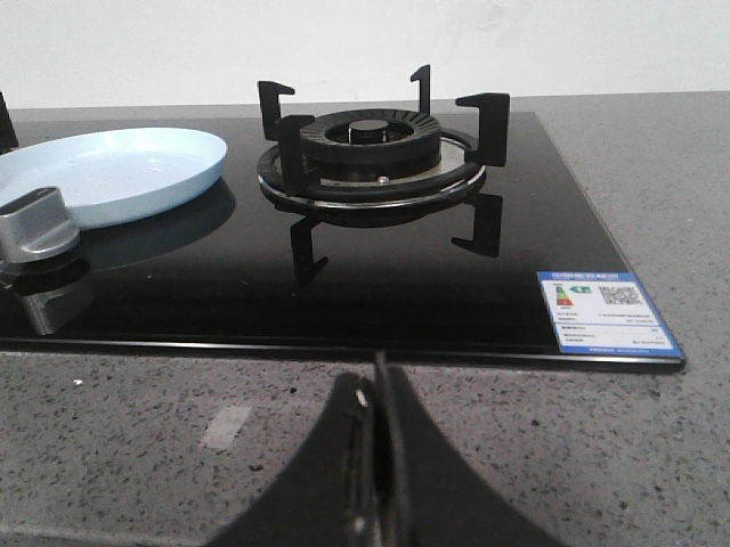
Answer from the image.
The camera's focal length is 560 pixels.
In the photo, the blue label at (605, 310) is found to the right of the gripper.
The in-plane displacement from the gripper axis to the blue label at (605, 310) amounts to 10 centimeters to the right and 4 centimeters down.
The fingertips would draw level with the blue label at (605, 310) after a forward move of 13 centimeters.
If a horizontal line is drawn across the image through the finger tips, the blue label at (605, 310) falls above it.
